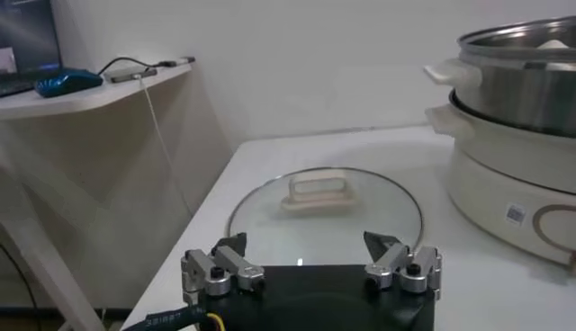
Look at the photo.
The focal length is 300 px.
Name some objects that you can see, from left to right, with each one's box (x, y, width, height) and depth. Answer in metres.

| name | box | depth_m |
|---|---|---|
| laptop | [0, 0, 62, 97] | 0.709 |
| blue computer mouse | [34, 69, 70, 29] | 0.479 |
| glass pot lid | [228, 168, 195, 97] | 0.443 |

